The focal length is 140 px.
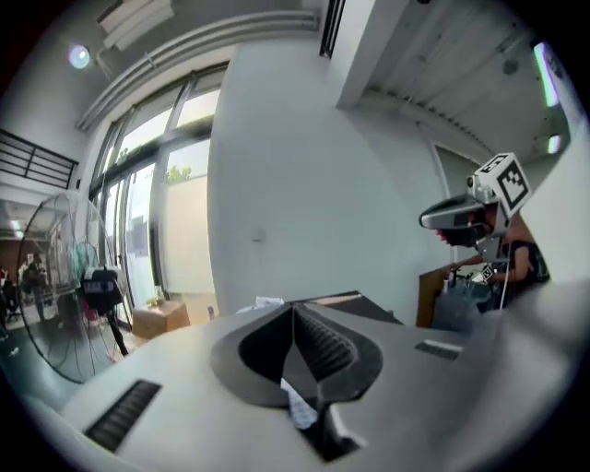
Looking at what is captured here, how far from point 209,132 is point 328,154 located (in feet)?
4.740

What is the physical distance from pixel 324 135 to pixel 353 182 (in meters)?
0.476

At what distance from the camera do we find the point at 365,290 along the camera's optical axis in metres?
0.977

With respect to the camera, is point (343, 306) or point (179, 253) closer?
point (343, 306)

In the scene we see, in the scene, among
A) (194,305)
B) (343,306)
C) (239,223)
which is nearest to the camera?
(343,306)

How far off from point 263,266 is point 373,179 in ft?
3.692

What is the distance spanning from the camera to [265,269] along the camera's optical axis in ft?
3.154

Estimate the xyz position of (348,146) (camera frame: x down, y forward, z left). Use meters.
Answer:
(-0.772, 1.024, -0.472)

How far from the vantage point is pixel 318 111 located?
1.030m

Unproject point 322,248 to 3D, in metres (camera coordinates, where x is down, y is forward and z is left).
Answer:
(0.089, 0.981, -0.204)

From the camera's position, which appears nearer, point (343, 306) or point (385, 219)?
point (343, 306)

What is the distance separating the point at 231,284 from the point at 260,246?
35.8cm

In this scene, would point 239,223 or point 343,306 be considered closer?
point 343,306

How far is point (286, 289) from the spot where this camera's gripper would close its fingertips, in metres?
0.915

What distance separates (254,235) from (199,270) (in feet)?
2.757

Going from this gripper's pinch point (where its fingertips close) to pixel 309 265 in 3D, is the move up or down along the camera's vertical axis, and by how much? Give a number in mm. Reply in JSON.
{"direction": "down", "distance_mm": 160}

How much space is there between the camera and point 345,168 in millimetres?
1013

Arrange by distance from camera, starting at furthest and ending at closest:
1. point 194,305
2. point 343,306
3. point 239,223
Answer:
point 194,305 > point 239,223 > point 343,306

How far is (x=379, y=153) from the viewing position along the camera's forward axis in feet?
3.390

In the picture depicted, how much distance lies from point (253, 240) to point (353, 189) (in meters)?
0.849

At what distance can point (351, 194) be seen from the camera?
100.6 cm

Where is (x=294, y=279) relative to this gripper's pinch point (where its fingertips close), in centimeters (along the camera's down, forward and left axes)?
(25.9, 85.5, 0.2)

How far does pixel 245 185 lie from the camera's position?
0.982 metres

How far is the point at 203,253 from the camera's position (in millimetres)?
1267

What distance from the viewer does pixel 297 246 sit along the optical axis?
0.976 m

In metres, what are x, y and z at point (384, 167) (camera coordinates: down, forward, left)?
(-0.610, 1.029, -0.807)

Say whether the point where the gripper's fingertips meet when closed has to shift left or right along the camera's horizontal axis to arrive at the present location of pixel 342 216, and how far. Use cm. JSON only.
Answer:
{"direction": "right", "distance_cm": 35.4}
